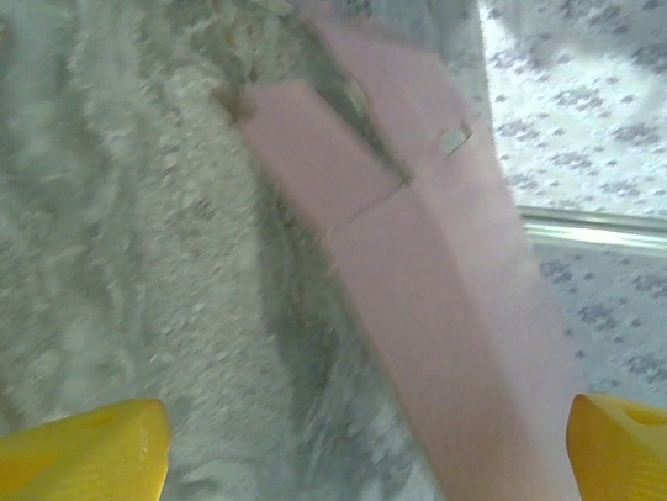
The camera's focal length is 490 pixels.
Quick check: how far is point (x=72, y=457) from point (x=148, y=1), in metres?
0.103 m
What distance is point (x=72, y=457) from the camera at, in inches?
2.8 in
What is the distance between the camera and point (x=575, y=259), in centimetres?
70.2 cm
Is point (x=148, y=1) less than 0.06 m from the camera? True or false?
false
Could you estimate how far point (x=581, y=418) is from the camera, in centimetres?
8.6 cm
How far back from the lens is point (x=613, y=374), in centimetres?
61.8 cm
